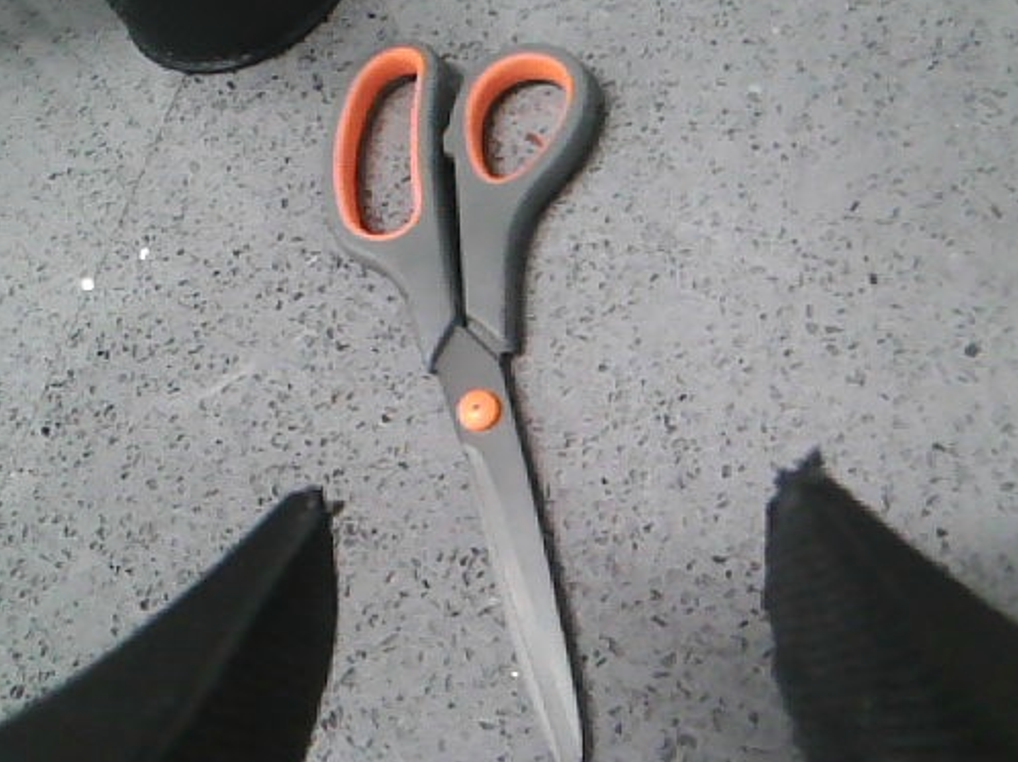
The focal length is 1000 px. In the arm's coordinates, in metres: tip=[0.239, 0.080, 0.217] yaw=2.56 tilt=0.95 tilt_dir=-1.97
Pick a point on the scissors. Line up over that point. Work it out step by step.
Scissors: at (456, 258)
Going straight down, the gripper lands at: (696, 704)
Error right in the picture ≈ -0.049 m
Error up in the picture ≈ 0.109 m
Picture right, in the arm's axes = (cos(yaw), sin(yaw)) = (cos(2.56), sin(2.56)) = (-0.836, 0.549)
Picture up, in the arm's axes = (-sin(yaw), cos(yaw)) = (-0.549, -0.836)
Move = error right · picture right + error up · picture up = -0.049 · (-0.836, 0.549) + 0.109 · (-0.549, -0.836) = (-0.019, -0.118) m
New position = tip + move = (0.239, 0.080) + (-0.019, -0.118) = (0.220, -0.038) m
Distance to move = √((-0.019)² + (-0.118)²) = 0.120 m
Already lined up (within 0.02 m)? 0.120 ≥ 0.02, so no
